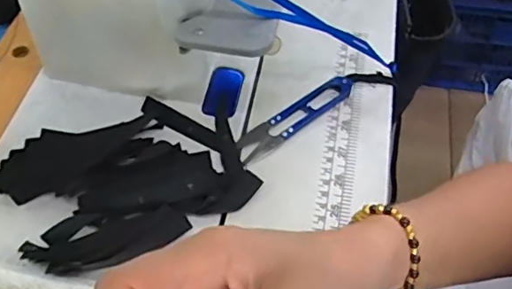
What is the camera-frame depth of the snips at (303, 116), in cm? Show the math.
Edges: (241, 154), (352, 82)
True size across the view ≈ 11.0 cm
Size in pixels = √((352 − 241)² + (154 − 82)²) = 132 px
Focal length ≈ 550 px
Depth = focal length × true size / size in pixels = 550 × 11.0 / 132 = 45.8 cm
